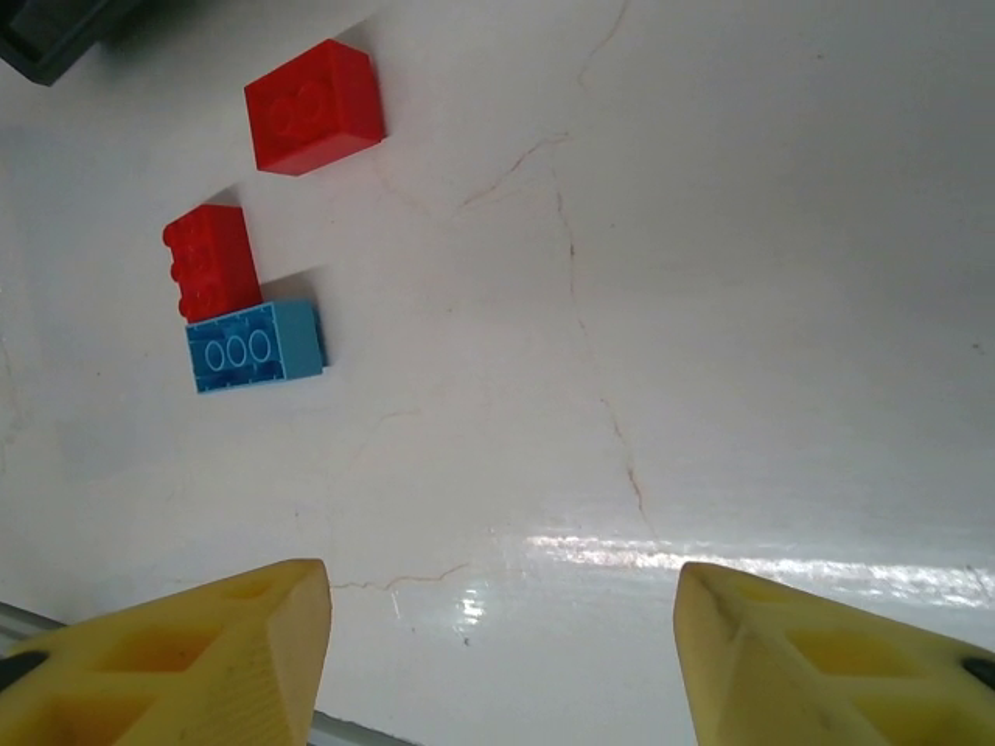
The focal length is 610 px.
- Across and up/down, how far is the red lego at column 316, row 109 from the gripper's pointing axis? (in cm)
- Aligning the claw with the red lego at column 316, row 109 in the gripper's frame takes 6.5cm left and 5.9cm up.
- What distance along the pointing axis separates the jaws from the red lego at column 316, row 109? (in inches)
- Around 6.3in to go.
